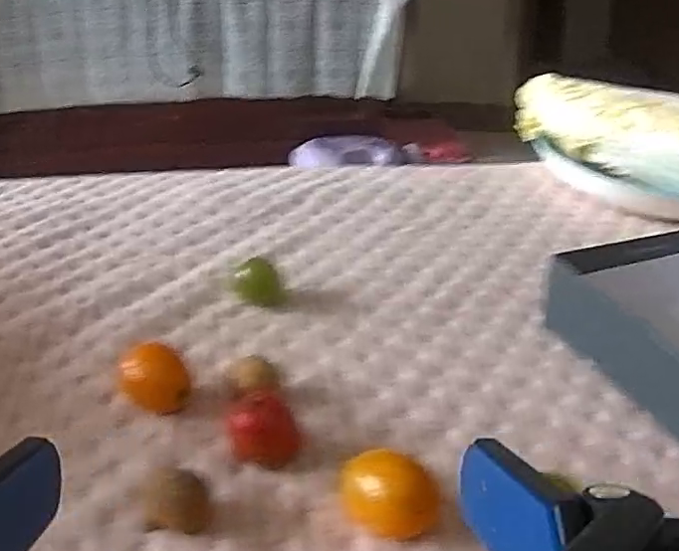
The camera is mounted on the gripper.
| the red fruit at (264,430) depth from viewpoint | 0.289 m |
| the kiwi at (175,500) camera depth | 0.255 m |
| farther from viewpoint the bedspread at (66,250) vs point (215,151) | point (215,151) |
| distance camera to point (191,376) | 0.326 m |
